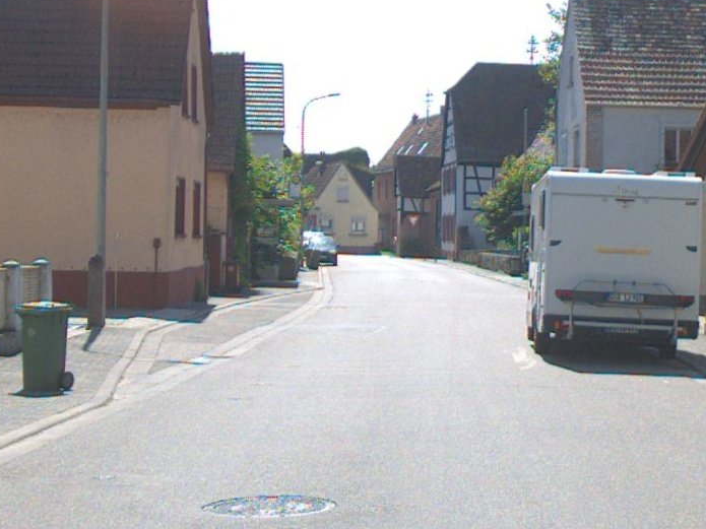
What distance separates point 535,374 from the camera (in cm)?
2114

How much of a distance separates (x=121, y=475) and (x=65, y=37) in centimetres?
2764

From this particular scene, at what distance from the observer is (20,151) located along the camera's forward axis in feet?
121

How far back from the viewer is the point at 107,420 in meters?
15.5

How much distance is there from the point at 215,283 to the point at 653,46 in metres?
17.6

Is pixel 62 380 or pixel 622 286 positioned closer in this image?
pixel 62 380

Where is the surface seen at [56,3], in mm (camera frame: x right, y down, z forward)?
(-6912, -5810, 38564)

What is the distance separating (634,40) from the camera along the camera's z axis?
55157mm

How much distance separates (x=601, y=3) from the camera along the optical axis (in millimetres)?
56321

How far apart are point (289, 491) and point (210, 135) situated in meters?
38.8

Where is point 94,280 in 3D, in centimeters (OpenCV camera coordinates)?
(-580, 35, 3718)

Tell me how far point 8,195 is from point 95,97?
2.85 metres

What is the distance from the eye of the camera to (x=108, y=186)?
122ft

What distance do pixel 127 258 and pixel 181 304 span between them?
227 centimetres

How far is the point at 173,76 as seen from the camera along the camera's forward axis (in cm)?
3744

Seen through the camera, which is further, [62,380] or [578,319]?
[578,319]

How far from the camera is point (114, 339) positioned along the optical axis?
27.5 m

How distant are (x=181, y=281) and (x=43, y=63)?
5.78m

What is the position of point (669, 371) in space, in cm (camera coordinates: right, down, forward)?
(432, 138, 2219)

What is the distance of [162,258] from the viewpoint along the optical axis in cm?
3727
